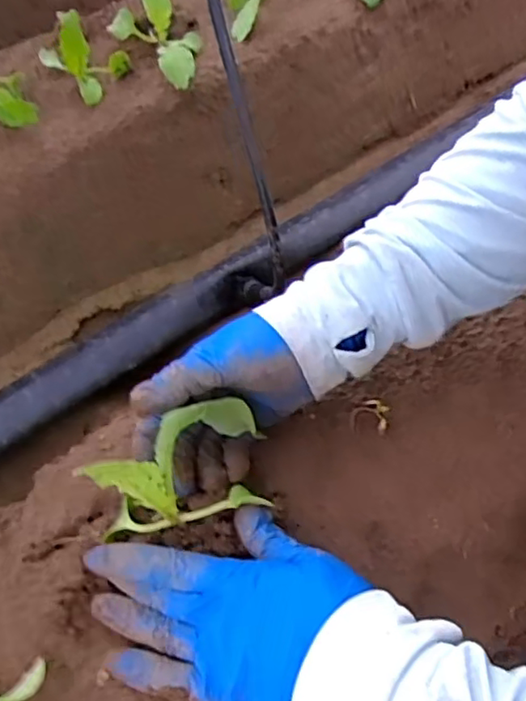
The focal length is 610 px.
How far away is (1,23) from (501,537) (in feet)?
3.09

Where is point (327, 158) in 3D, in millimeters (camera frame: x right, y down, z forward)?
(76, -228, 751)

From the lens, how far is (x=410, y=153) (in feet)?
2.46

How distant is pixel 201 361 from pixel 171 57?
0.41 meters

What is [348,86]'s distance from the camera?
2.412 feet

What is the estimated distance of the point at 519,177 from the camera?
33.6cm

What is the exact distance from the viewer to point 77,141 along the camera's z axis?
592mm

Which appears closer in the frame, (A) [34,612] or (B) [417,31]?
(A) [34,612]

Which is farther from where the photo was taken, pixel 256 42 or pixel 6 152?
pixel 256 42

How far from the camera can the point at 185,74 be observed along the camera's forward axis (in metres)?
0.61

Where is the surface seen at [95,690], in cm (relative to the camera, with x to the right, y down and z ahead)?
(-8.9, 17.9, 30.8)

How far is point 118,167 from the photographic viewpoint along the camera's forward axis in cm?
61.4

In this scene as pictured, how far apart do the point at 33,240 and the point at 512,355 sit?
17.20 inches

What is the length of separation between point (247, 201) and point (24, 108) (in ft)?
0.81

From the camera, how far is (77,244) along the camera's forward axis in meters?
0.61

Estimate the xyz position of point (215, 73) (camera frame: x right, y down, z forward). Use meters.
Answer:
(-0.049, -0.284, 0.655)

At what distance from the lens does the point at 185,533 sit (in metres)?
0.33

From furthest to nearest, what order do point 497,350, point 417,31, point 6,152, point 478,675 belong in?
point 417,31 > point 6,152 > point 497,350 > point 478,675

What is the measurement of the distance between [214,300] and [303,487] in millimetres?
292

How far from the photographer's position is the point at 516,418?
394 mm

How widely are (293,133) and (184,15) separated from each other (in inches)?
6.68

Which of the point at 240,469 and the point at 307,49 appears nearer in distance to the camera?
the point at 240,469

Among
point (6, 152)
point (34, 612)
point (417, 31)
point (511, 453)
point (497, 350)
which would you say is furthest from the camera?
point (417, 31)
